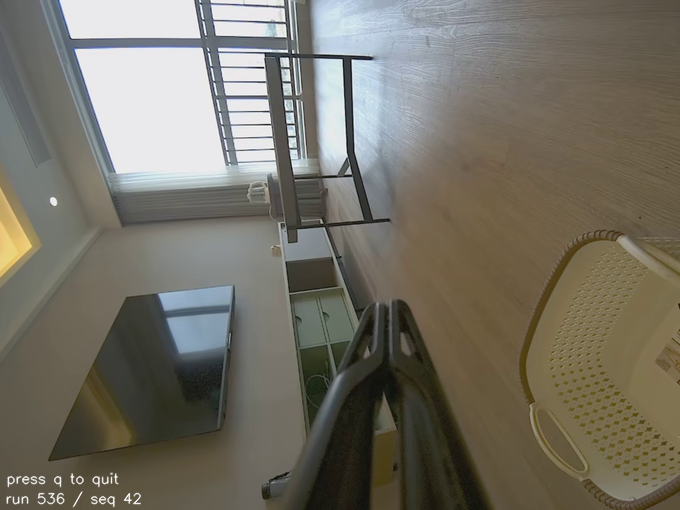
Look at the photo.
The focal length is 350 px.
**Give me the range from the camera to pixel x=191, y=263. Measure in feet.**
Roughly 9.8 feet.

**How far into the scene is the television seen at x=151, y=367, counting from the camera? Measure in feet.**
Roughly 6.5 feet.

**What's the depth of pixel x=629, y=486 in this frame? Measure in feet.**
Roughly 1.2 feet.

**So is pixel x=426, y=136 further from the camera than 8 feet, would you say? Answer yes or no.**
No.

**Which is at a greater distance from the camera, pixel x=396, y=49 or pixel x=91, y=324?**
Pixel x=91, y=324.

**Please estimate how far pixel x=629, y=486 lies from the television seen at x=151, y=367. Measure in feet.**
Roughly 6.9 feet.

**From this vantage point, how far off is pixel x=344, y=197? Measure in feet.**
Roughly 8.5 feet.

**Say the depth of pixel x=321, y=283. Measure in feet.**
Roughly 8.0 feet.

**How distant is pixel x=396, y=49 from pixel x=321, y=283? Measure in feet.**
Roughly 5.1 feet.

